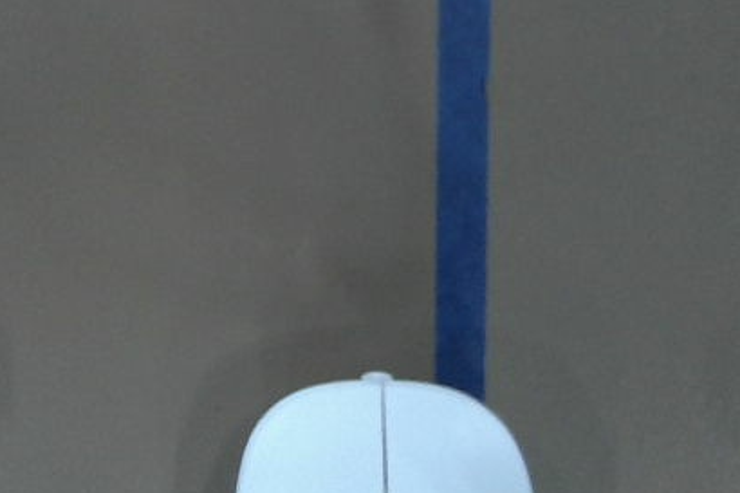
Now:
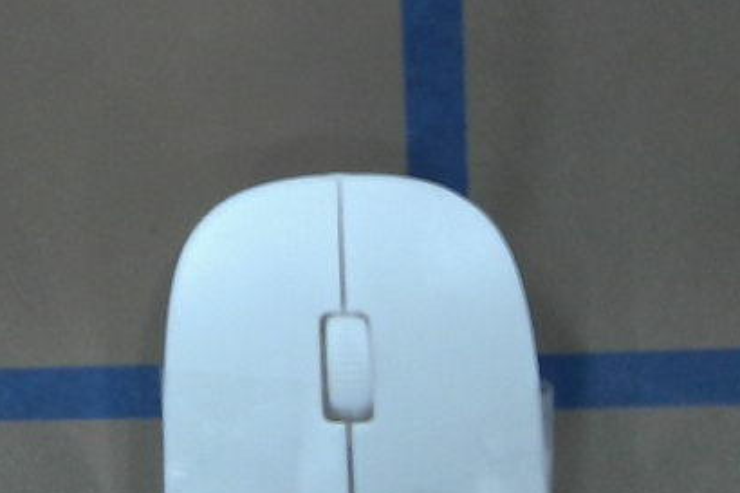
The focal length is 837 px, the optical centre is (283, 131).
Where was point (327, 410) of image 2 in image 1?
out of view
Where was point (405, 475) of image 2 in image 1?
out of view
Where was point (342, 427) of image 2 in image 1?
out of view
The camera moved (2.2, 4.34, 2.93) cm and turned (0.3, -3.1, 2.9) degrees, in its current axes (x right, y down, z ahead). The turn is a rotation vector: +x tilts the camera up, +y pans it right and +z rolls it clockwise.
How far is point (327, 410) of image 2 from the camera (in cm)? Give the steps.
In image 1: out of view, so can't triangulate
Estimated depth ~ 13.7 cm
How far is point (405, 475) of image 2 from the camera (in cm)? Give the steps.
In image 1: out of view, so can't triangulate
Estimated depth ~ 13.6 cm
